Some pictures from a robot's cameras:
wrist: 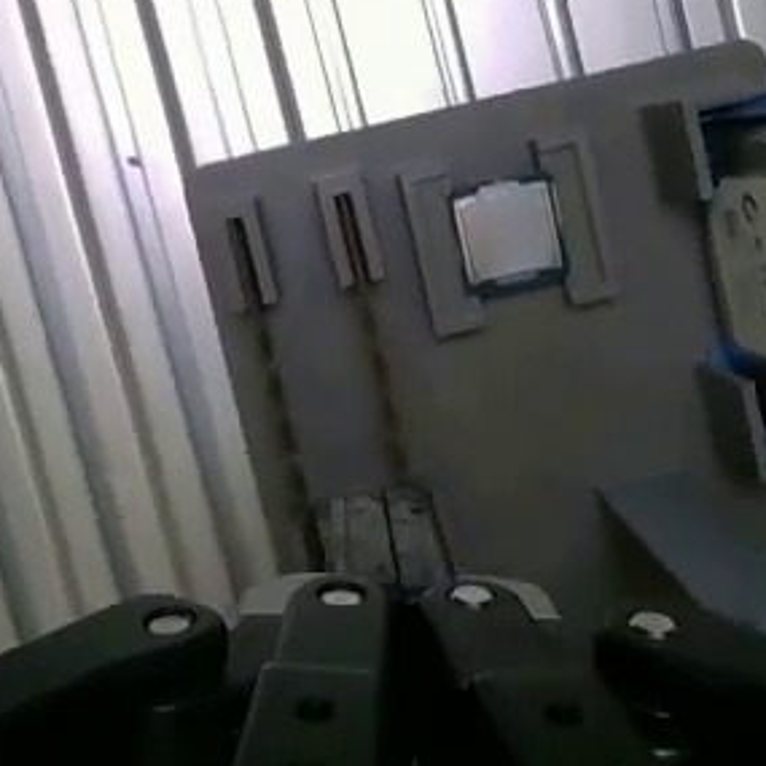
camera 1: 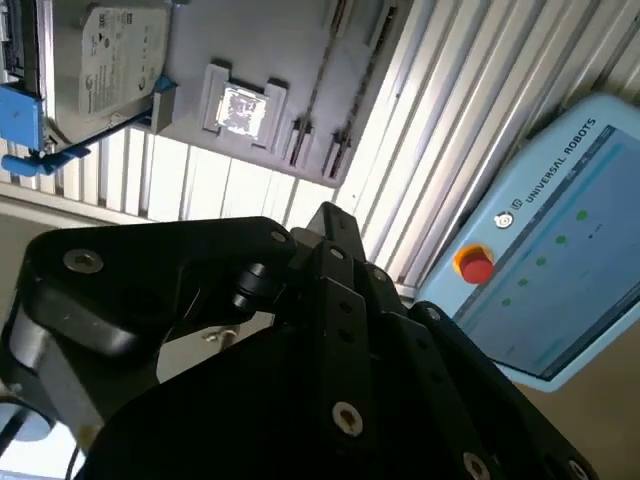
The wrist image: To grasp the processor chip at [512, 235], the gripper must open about 33 mm.
